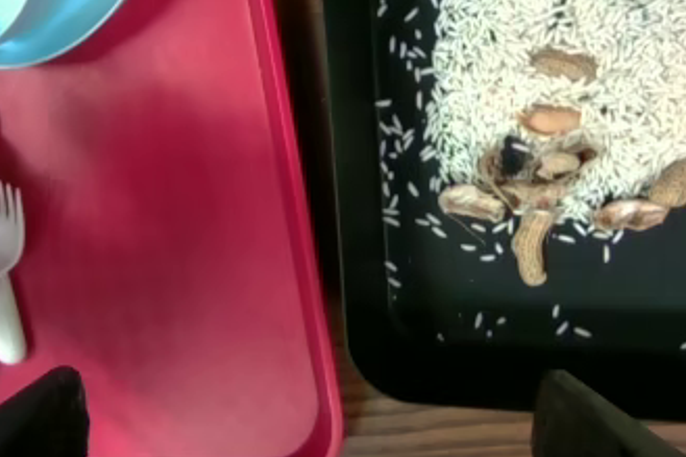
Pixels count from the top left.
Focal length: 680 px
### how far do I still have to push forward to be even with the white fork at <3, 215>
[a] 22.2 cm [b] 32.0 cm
a

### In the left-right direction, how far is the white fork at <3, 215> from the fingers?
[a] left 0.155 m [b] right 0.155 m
a

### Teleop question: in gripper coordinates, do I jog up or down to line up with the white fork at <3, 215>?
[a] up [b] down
b

